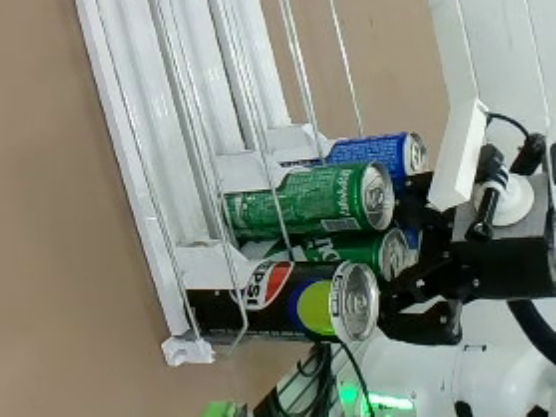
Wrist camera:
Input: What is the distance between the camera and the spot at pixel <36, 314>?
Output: 435 millimeters
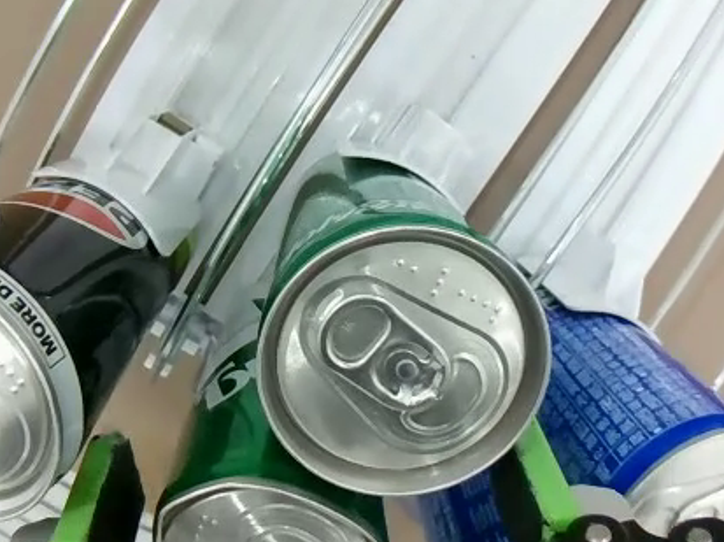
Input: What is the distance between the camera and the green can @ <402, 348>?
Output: 107 millimeters
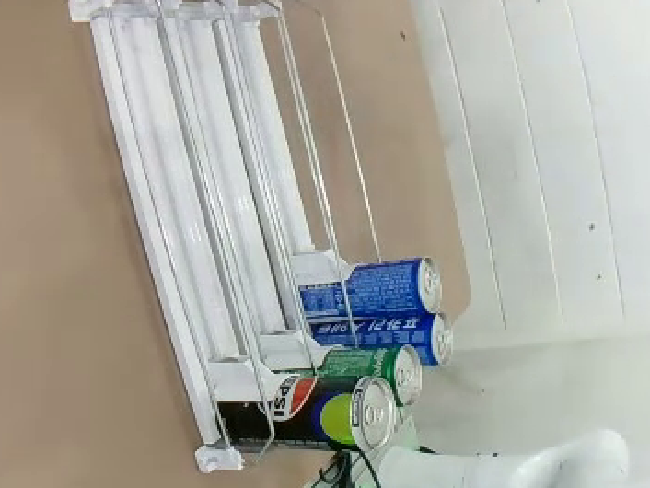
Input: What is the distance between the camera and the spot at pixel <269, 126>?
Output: 644 millimeters
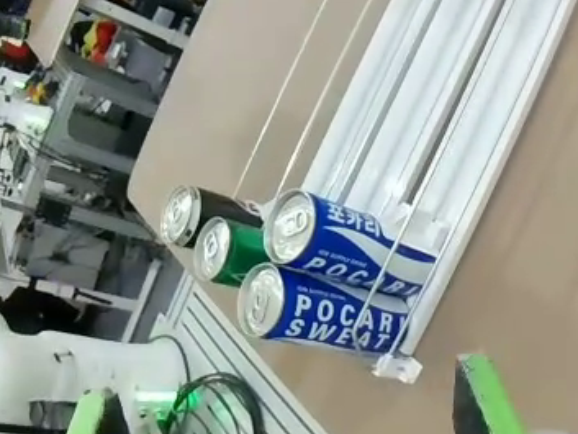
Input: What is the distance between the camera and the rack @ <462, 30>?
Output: 503 millimeters
